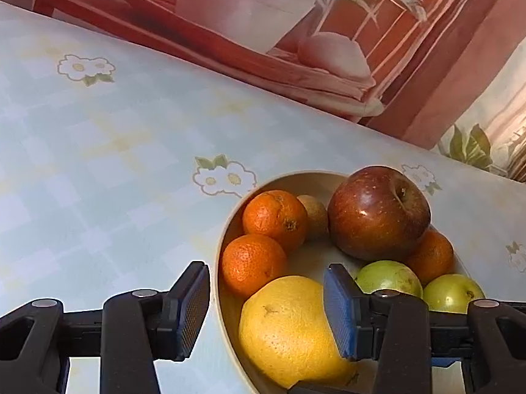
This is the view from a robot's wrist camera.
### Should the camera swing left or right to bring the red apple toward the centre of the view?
right

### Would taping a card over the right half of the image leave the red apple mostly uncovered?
no

